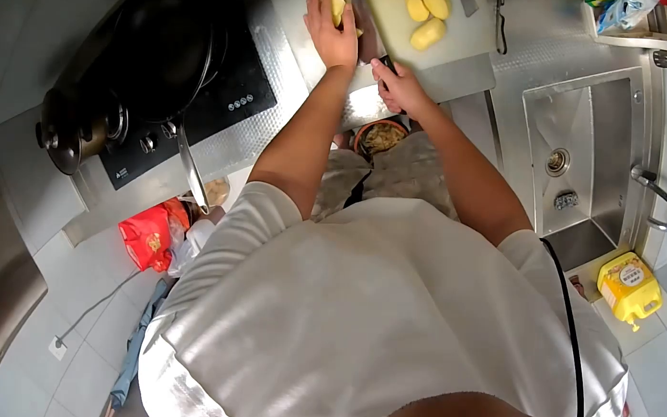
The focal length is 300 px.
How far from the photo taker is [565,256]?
92.3 centimetres

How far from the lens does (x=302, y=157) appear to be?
1.314 feet

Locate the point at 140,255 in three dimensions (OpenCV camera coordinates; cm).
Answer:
(-103.4, 26.5, 131.0)

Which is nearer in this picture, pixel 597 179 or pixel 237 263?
pixel 237 263

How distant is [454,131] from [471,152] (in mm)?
53

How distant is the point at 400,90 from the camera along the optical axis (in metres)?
0.501

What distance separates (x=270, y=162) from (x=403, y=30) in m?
0.368

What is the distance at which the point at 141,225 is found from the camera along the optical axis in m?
1.331

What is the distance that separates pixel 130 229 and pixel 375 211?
1415 mm

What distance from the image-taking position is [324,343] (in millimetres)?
217

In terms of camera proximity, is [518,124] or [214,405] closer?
[214,405]

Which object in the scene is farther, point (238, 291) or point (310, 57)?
point (310, 57)

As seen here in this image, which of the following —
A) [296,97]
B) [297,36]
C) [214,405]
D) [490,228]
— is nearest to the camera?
[214,405]

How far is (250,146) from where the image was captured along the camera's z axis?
2.203 feet

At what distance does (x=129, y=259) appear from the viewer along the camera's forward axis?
1.328 metres

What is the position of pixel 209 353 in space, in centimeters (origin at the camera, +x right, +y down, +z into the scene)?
(-10.0, 11.4, 19.9)

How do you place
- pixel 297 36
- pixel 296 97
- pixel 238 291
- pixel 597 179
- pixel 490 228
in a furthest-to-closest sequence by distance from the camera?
pixel 597 179
pixel 296 97
pixel 297 36
pixel 490 228
pixel 238 291

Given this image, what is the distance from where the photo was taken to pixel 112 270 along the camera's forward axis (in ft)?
3.751

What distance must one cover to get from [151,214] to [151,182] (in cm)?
65.6

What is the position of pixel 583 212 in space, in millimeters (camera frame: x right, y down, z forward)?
(933, 37, 817)

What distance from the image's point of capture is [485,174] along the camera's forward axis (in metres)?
0.401

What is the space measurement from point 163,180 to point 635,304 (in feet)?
5.107

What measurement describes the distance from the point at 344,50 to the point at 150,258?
56.56 inches
